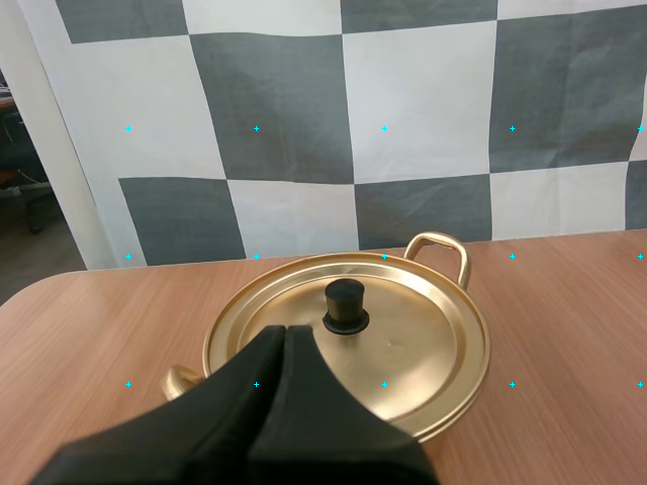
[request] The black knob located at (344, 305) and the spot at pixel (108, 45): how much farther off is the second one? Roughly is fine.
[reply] 8 in
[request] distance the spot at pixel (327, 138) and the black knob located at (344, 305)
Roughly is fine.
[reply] 10 in
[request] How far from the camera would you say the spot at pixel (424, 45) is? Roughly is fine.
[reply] 16 in
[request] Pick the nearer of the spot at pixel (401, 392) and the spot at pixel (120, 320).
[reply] the spot at pixel (401, 392)
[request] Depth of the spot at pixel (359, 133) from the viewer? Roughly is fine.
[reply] 17 in
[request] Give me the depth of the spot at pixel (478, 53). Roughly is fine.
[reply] 16 in
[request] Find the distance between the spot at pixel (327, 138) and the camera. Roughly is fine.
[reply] 17 in
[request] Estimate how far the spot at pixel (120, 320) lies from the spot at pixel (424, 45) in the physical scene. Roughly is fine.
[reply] 16 in
